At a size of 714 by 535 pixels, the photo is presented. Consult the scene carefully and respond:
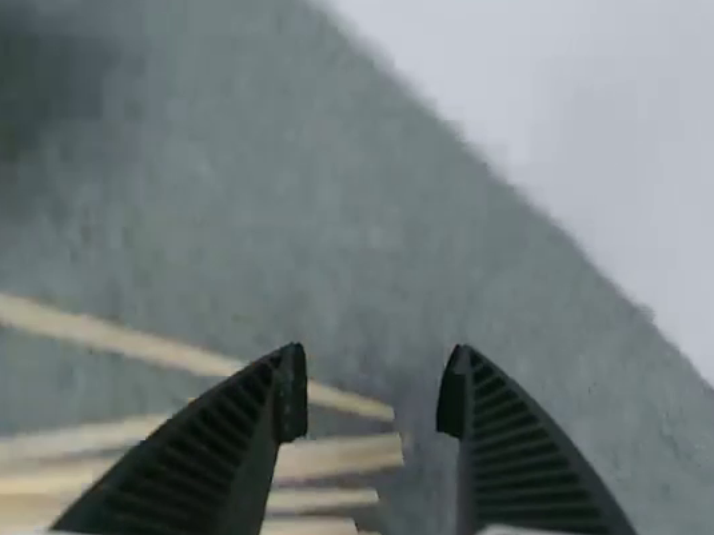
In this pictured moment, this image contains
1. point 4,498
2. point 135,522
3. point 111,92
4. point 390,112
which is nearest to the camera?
point 135,522

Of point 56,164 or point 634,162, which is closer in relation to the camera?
point 56,164

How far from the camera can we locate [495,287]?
0.389 m

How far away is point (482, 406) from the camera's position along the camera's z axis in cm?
10.6

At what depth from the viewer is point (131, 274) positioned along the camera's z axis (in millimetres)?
283

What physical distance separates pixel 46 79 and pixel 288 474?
0.740 feet

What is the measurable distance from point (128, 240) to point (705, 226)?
14.17 inches

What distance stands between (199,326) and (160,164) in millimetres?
86

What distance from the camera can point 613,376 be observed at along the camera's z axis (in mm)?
419

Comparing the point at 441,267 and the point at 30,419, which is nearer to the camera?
the point at 30,419

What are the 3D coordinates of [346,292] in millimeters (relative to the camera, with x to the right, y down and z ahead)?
(-6, 14, 335)

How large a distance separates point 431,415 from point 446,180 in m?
0.148

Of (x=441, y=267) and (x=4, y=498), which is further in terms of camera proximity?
(x=441, y=267)

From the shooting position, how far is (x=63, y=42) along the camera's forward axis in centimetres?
29.9

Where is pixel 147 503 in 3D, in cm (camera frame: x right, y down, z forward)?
(-2.9, 3.2, 8.3)

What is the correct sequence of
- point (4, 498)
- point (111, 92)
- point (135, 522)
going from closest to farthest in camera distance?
point (135, 522) → point (4, 498) → point (111, 92)

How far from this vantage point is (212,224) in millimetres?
309

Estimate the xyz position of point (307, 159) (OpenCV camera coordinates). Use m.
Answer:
(-0.029, -0.063, 0.347)

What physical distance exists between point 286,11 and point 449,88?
0.117 metres

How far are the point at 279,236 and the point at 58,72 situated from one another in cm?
13.8

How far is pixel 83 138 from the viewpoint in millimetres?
291

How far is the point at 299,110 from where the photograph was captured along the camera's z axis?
0.354 meters

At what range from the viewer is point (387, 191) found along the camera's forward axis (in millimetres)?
367
